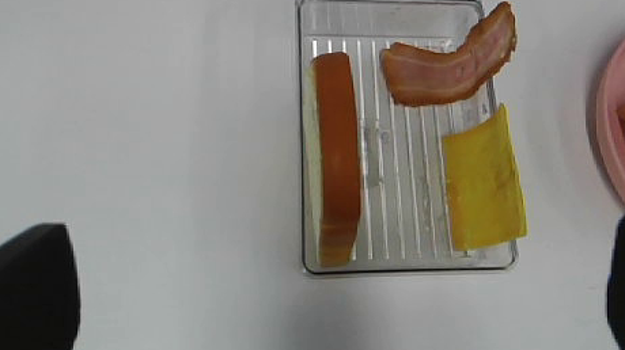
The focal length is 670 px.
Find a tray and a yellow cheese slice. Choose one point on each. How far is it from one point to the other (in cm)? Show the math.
Tray: at (405, 235), depth: about 45.7 cm
Yellow cheese slice: at (484, 189), depth: about 44.3 cm
Offset in the image plane: about 6.1 cm
Depth offset = 45.7 - 44.3 = 1.4 cm
Total distance = sqrt(offset in the image plane^2 + depth offset^2) = sqrt(6.1^2 + 1.4^2) = 6.3 cm
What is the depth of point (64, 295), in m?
0.115
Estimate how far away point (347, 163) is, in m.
0.336
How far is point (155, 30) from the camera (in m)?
0.488
